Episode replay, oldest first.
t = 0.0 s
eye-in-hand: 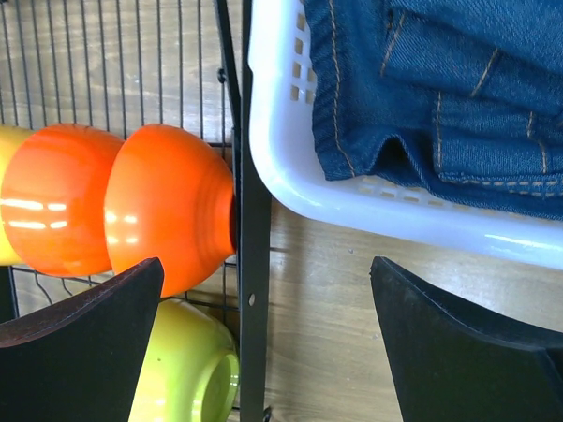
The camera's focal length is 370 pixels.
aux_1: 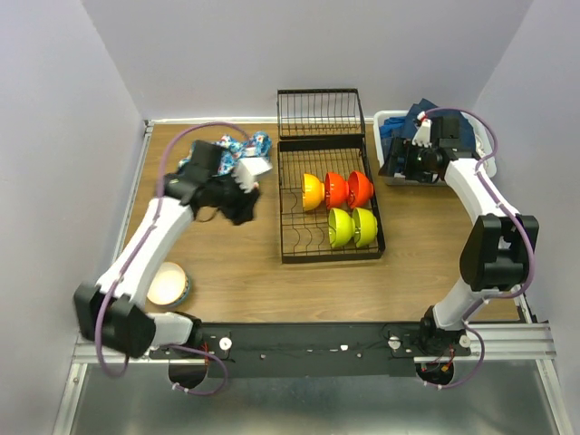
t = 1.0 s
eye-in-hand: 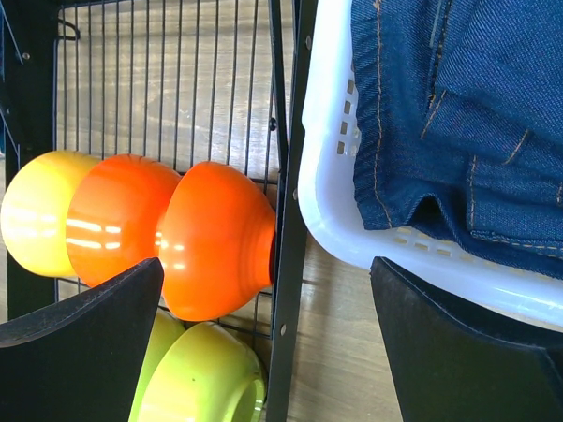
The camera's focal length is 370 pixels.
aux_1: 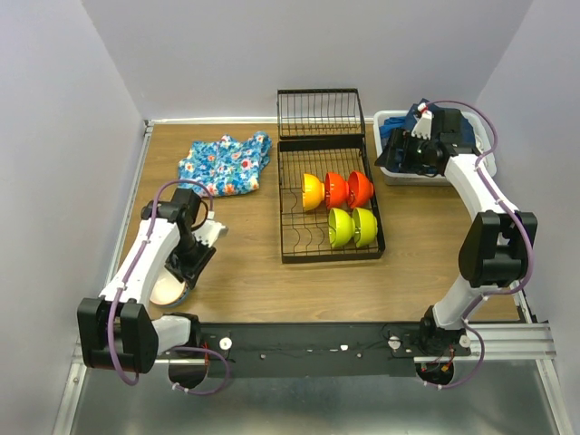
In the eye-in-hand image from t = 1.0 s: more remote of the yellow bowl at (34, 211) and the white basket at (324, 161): the yellow bowl
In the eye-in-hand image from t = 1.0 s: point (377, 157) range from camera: 8.1 inches
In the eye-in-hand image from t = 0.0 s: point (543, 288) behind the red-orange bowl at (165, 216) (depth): 1.4 inches
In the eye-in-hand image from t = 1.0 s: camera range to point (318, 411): 12.2 inches
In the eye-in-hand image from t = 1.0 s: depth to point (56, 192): 10.8 inches
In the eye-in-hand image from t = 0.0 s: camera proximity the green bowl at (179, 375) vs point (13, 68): the green bowl at (179, 375)
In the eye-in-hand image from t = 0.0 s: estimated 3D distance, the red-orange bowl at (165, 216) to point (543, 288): 9.3 inches
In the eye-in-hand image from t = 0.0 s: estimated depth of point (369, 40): 6.6 inches
